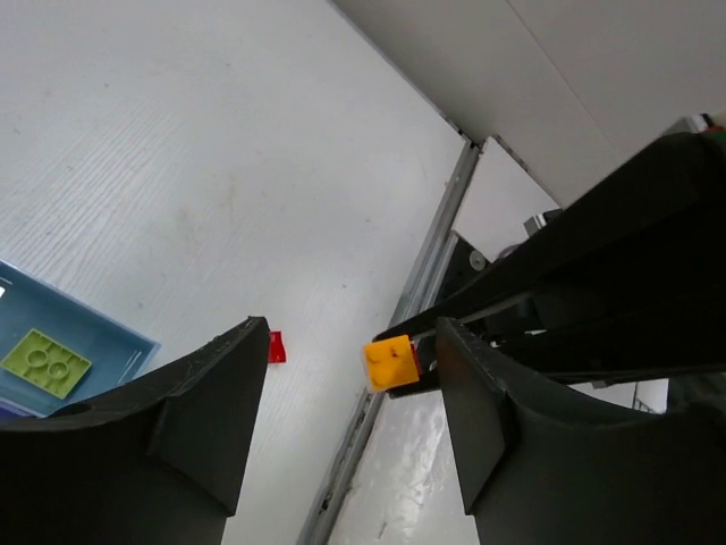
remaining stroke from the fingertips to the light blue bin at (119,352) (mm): 102
